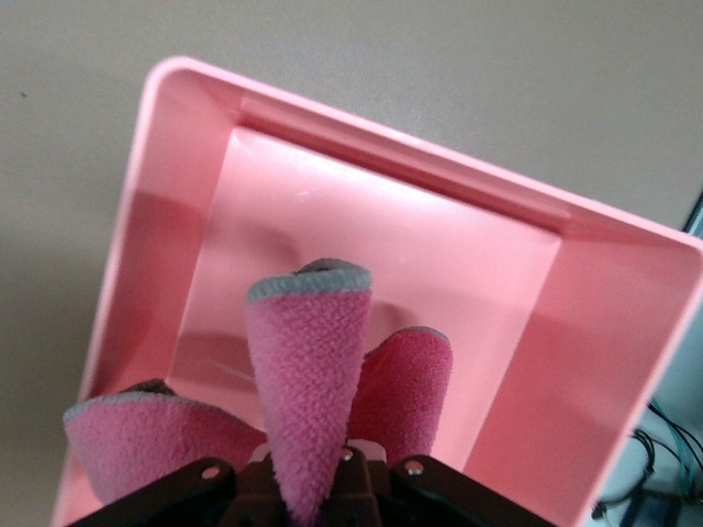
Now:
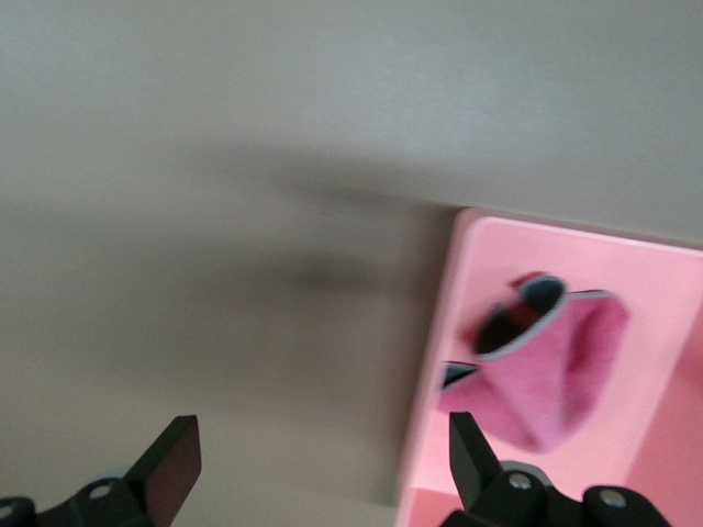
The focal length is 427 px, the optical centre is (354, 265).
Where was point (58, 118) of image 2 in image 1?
out of view
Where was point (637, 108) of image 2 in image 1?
[472, 16]
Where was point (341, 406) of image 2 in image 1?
[38, 404]
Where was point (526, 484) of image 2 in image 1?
on the gripper
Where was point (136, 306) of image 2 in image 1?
out of view
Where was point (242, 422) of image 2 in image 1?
out of view
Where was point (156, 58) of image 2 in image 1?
out of view
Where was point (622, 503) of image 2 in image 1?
on the gripper
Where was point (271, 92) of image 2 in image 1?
out of view
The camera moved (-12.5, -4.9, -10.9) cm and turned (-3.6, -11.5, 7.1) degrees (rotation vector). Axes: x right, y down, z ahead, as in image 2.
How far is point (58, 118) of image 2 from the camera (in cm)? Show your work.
In image 1: out of view, so can't triangulate
Depth by eye ≈ 37.2 cm
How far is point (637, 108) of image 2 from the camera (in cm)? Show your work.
In image 1: (472, 16)
Lens distortion: small
Corrected for the turn = (472, 16) rotated by (3.6, 11.5, -7.1) degrees = (540, -62)
Parallax in y = -62 - 108 = -170 px
Pixels from centre = -62 - 265 = -327 px
Depth = (focal length * move down - pixels from centre * move ahead) / parallax = (427 * (-4.9) - (-327) * (-10.9)) / (-170) = (-2092.3 - 3564.3) / (-170) = -5656.6 / (-170) = 33.3 cm
